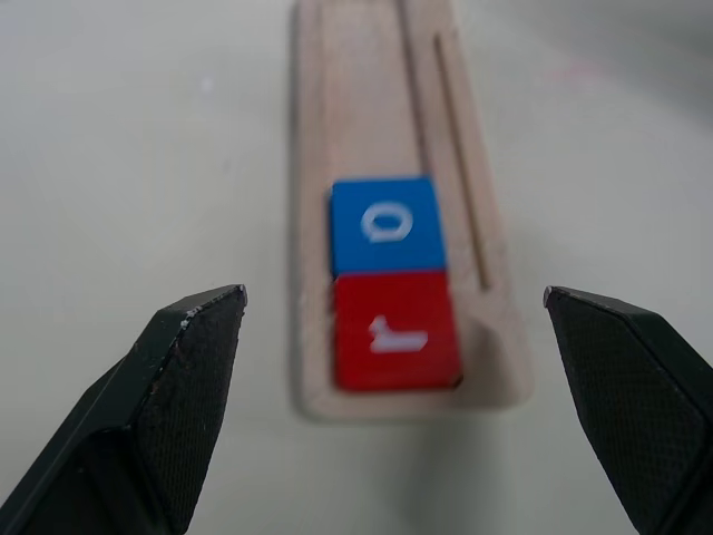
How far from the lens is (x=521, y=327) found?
119 mm

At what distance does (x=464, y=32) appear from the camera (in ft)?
0.560

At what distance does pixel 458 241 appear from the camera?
13.0 centimetres

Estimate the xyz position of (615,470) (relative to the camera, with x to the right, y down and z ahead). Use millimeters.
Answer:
(45, 35, 75)

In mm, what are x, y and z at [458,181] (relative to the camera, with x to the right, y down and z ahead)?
(32, -28, 138)

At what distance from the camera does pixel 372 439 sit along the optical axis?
10.5 centimetres

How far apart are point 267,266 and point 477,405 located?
0.068 m

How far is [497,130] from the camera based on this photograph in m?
0.148

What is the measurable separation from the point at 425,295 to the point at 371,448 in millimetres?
40

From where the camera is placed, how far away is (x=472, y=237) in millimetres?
131

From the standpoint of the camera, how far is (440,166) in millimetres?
141

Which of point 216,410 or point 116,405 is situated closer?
point 116,405

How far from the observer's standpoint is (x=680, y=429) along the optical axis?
61 millimetres

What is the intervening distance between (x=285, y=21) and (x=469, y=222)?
0.112 m

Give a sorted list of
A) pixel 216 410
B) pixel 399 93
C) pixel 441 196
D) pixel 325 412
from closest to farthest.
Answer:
pixel 216 410
pixel 325 412
pixel 441 196
pixel 399 93

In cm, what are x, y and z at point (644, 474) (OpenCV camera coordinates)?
(4.5, 3.2, 6.7)

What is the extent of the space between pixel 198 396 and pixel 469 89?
0.450 ft

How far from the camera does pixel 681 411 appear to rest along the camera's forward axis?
0.198 feet

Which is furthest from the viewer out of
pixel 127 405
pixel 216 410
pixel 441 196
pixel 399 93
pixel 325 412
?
pixel 399 93

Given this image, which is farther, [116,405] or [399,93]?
[399,93]

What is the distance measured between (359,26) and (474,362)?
0.448 feet

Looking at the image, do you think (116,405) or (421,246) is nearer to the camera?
(116,405)
